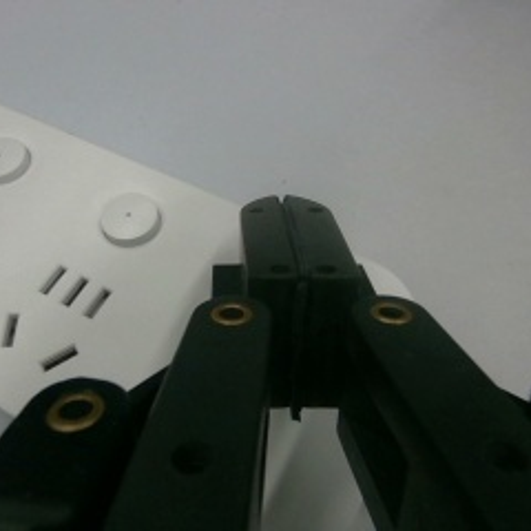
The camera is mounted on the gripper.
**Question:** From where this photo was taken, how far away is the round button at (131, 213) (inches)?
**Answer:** 4.6

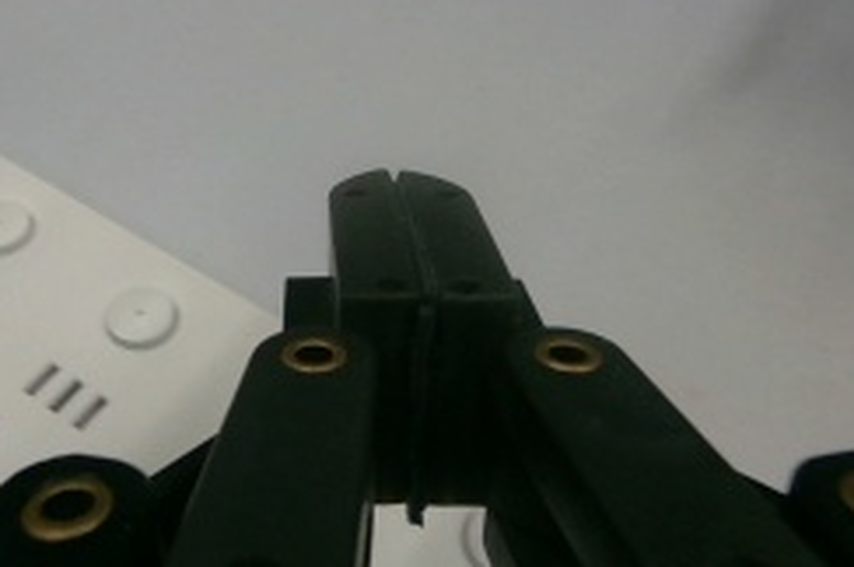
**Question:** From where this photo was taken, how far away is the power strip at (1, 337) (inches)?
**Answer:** 6.1

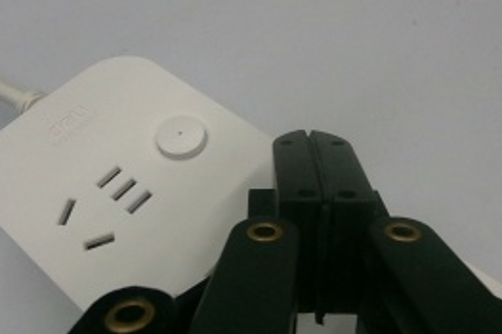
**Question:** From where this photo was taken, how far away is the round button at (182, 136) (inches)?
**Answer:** 4.7

